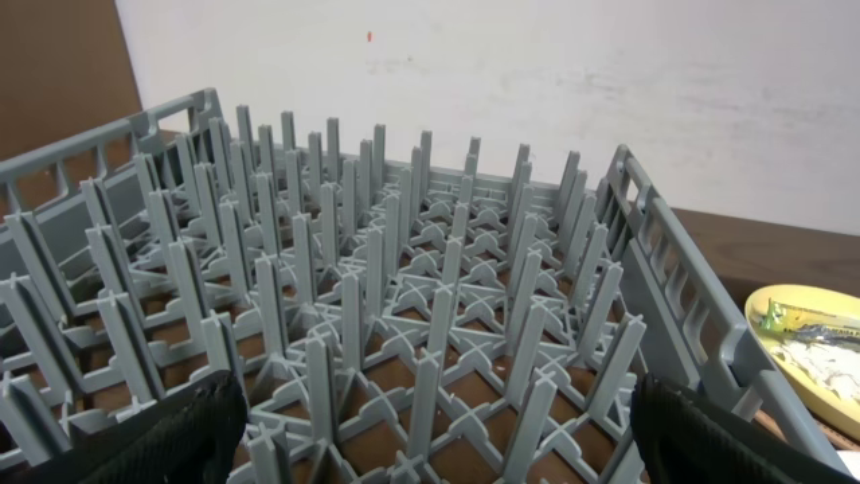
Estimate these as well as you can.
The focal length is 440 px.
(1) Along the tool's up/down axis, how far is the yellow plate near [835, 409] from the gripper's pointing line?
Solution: Moving 16 centimeters down aligns it.
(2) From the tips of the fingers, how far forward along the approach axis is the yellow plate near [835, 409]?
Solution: 15 centimeters ahead.
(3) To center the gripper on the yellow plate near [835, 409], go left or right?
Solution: That's right.
